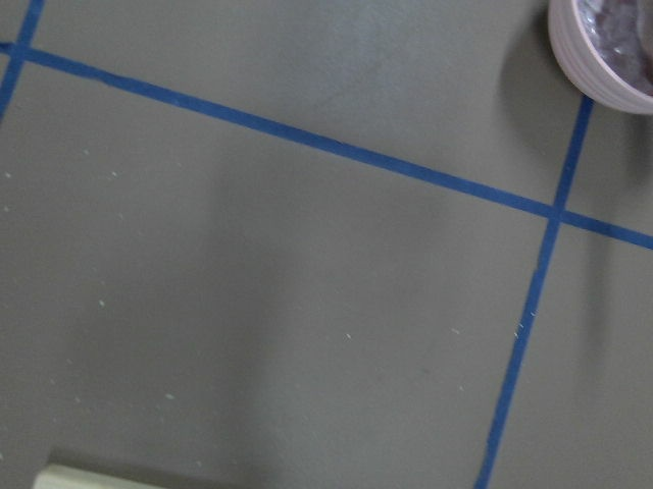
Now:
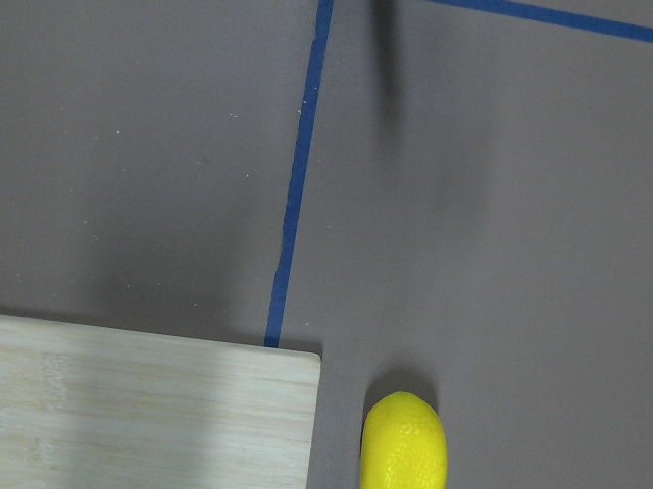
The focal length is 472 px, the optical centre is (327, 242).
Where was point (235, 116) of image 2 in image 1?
[457, 331]
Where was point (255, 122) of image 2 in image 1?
[474, 339]
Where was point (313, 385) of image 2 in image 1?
out of view
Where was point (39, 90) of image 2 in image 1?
[279, 284]
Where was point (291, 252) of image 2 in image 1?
[492, 465]
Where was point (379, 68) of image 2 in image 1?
[591, 302]
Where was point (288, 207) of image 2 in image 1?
[494, 422]
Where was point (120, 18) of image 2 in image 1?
[364, 227]
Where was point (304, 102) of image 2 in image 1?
[521, 325]
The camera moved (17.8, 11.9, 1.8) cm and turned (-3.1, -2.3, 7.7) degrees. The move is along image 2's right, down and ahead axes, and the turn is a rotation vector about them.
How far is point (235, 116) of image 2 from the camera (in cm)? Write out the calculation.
In image 1: (457, 331)
Lens distortion: small
With the camera's turn undone = (457, 331) rotated by (3.1, 2.3, -7.7) degrees = (486, 286)
Disparity in x = 486 - 235 = 251 px
Pixels from centre = 486 - 327 = 159 px
Depth = (focal length * move right - pixels from centre * move ahead) / disparity = (472 * 17.8 - 159 * 1.8) / 251 = (8401.6 - 286.2) / 251 = 8115.4 / 251 = 32.3 cm
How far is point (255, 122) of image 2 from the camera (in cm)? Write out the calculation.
In image 1: (474, 339)
Lens distortion: small
With the camera's turn undone = (474, 339) rotated by (3.1, 2.3, -7.7) degrees = (504, 292)
Disparity in x = 504 - 255 = 249 px
Pixels from centre = 504 - 327 = 177 px
Depth = (focal length * move right - pixels from centre * move ahead) / disparity = (472 * 17.8 - 177 * 1.8) / 249 = (8401.6 - 318.6) / 249 = 8083 / 249 = 32.5 cm
